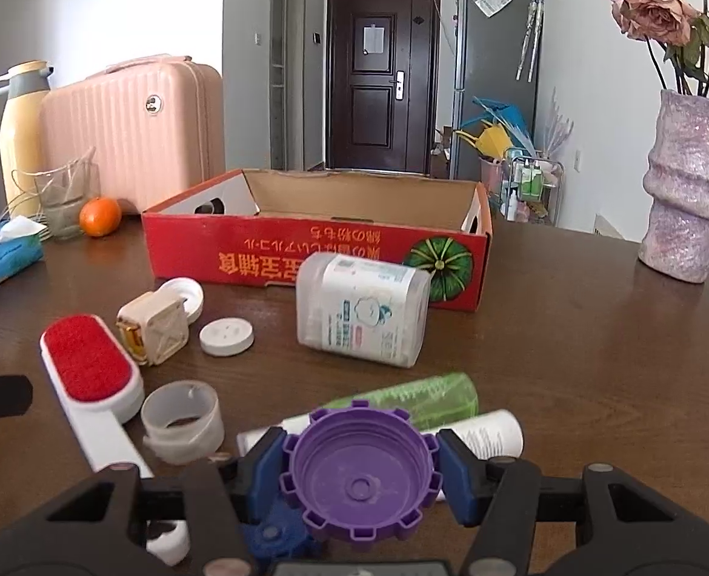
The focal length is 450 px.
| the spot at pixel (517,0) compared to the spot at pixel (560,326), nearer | the spot at pixel (560,326) |
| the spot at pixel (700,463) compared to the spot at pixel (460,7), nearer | the spot at pixel (700,463) |
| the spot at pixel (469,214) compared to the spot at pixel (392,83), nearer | the spot at pixel (469,214) |
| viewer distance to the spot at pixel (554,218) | 1.96 metres |
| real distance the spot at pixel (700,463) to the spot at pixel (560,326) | 0.18 metres |
